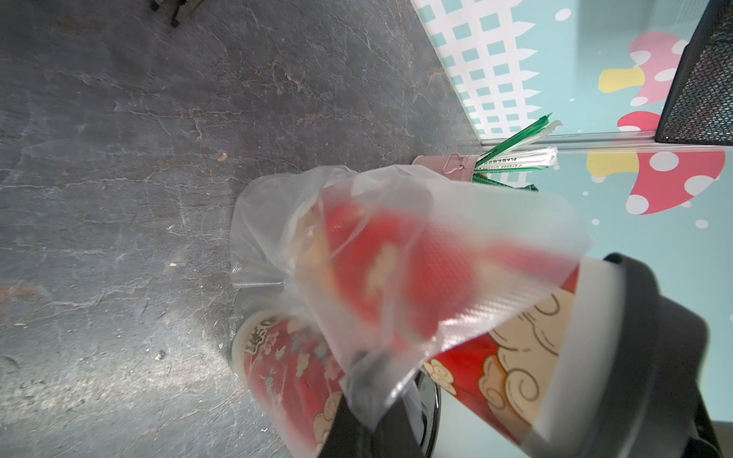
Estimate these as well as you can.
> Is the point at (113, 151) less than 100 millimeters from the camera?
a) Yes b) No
b
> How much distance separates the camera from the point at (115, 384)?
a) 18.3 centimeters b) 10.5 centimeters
a
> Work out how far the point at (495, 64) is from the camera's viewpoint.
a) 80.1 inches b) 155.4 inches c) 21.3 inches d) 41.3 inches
c
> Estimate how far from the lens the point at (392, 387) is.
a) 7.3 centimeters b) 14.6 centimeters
a
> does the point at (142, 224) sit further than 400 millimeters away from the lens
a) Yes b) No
b
